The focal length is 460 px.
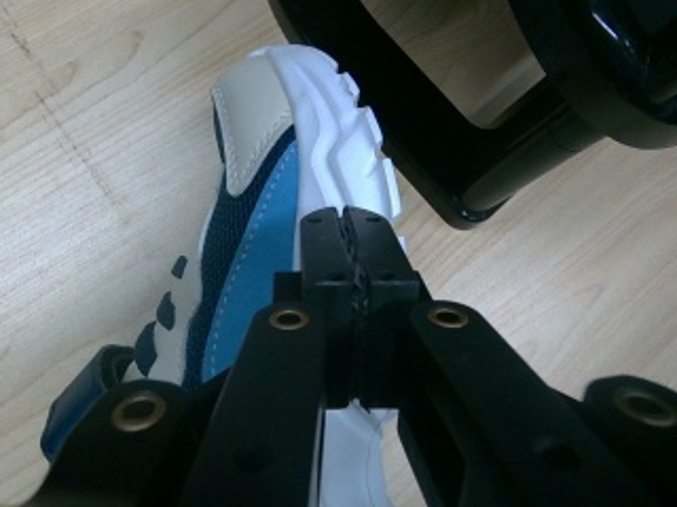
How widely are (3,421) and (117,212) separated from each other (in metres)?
0.092

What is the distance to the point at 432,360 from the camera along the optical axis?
7.0 cm

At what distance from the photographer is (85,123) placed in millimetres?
196

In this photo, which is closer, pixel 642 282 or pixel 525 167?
pixel 525 167

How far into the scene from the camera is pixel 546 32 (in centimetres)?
12.5

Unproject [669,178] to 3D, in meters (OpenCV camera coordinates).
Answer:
(0.179, -0.041, 0.259)

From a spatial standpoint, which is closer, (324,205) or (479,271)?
(324,205)

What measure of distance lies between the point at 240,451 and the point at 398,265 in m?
0.050

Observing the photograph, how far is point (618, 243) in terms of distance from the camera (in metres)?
0.243

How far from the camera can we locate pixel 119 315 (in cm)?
18.3

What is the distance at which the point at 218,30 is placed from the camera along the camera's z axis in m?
0.220

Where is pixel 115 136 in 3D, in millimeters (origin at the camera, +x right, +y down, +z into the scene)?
(-100, -52, 198)

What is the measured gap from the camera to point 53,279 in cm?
18.0

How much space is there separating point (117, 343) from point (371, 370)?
134 millimetres

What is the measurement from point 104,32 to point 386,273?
0.200 metres

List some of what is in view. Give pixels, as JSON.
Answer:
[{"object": "shoe", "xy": [257, 199]}]

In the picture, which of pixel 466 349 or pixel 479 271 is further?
pixel 479 271

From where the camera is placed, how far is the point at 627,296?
23.7 cm
